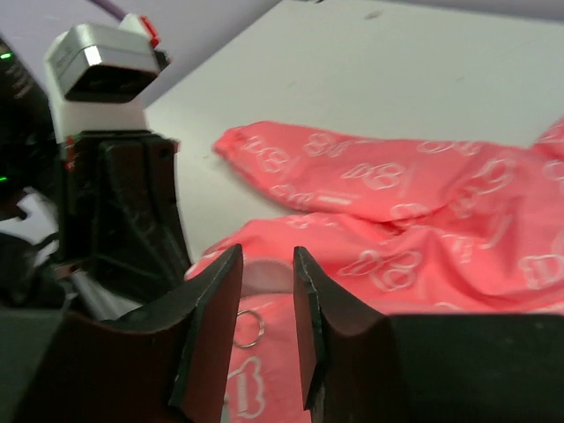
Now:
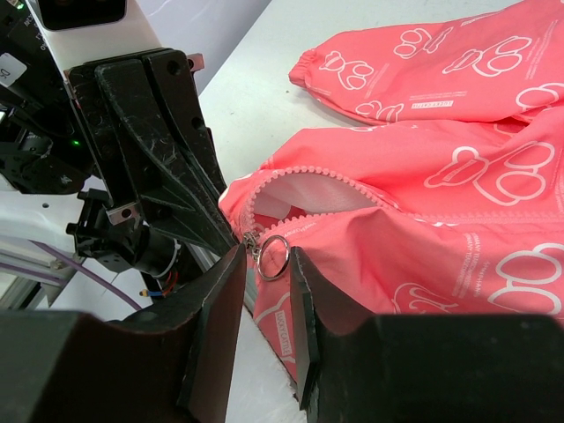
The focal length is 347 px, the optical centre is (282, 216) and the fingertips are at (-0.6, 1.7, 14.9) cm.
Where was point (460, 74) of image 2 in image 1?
[355, 181]
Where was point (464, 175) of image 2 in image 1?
[365, 269]
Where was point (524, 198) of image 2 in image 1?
[399, 287]
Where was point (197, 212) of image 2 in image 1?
[161, 280]
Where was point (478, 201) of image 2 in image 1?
[372, 288]
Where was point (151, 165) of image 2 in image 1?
[119, 230]
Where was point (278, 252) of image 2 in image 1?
[245, 325]
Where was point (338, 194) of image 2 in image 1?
[283, 278]
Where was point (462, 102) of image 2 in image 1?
[356, 204]
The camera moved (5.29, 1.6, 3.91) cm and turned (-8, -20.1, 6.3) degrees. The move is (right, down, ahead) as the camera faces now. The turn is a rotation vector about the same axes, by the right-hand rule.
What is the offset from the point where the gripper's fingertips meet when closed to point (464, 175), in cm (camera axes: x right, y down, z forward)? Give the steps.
In image 1: (365, 269)
Lens distortion: small
With the camera's turn undone = (365, 269) rotated by (8, 20.1, -6.3) degrees = (514, 206)
Disparity in x = 514 - 464 = 50 px
Pixels from centre = 514 - 282 = 232 px
Depth = (focal length × move right - pixels from centre × move ahead) / disparity = (347 × 5.29 - 232 × 3.91) / 50 = (1835.63 - 907.12) / 50 = 928.51 / 50 = 18.6 cm
Right of the camera = (x - centre x) × depth / focal length = (464 - 282) × 18.6 / 347 = 9.8 cm
Down from the camera = (y - centre y) × depth / focal length = (175 - 216) × 18.6 / 347 = -2.2 cm
Offset = (right, down, depth) - fingertips = (9.8, -2.2, 18.6) - (-0.6, 1.7, 14.9) = (10.4, -3.9, 3.7) cm
Between the fingers? no
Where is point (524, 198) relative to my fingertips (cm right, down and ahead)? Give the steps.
In image 1: (399, 287)
Lens distortion: small
With the camera's turn undone = (399, 287) rotated by (8, 20.1, -6.3) degrees = (563, 224)
Disparity in x = 563 - 524 = 39 px
Pixels from centre = 563 - 282 = 281 px
Depth = (focal length × move right - pixels from centre × move ahead) / disparity = (347 × 5.29 - 281 × 3.91) / 39 = (1835.63 - 1098.71) / 39 = 736.92 / 39 = 18.9 cm
Right of the camera ≈ 13.4 cm
Down from the camera ≈ -1.0 cm
Offset = (right, down, depth) - fingertips = (13.4, -1.0, 18.9) - (-0.6, 1.7, 14.9) = (14.0, -2.7, 4.0) cm
Between the fingers? no
